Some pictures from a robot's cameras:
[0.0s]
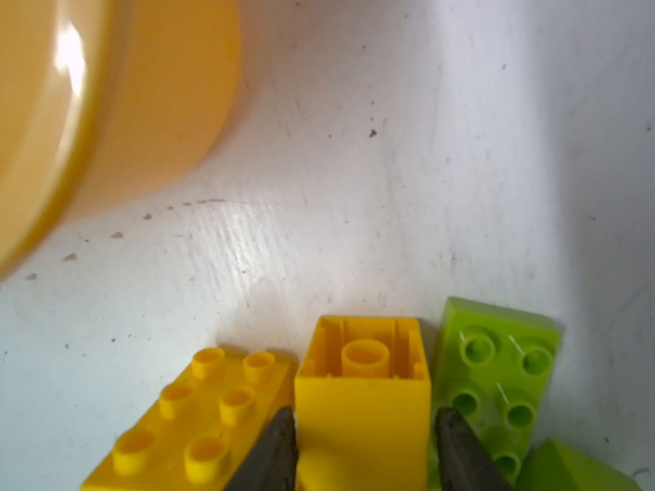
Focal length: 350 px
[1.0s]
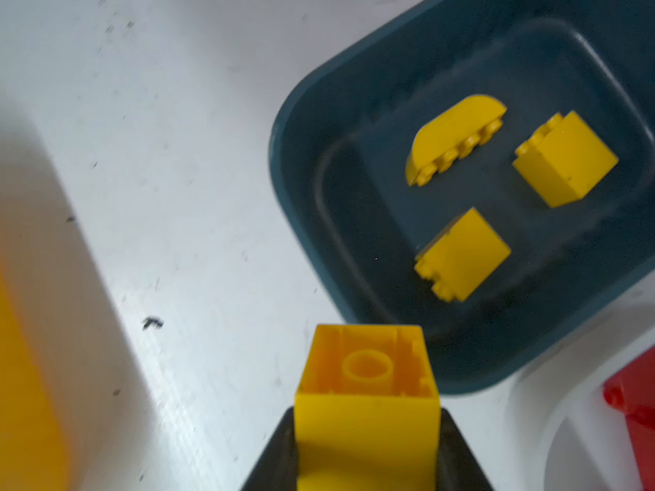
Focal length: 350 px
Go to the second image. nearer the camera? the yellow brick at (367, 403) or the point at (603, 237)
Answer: the yellow brick at (367, 403)
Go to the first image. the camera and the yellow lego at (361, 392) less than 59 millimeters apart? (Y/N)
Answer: N
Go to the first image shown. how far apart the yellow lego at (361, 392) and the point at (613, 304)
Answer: 83 millimeters
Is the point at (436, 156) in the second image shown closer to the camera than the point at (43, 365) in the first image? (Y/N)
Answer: N
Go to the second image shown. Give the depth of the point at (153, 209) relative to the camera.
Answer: 241 millimeters
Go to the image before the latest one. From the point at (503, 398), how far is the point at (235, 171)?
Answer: 101 millimeters
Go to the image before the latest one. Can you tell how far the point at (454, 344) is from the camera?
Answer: 101 millimeters
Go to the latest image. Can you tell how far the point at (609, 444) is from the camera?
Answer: 208 millimeters
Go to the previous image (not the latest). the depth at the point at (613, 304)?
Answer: 101 millimeters
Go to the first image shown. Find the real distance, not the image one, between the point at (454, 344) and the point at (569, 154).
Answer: 60 millimeters
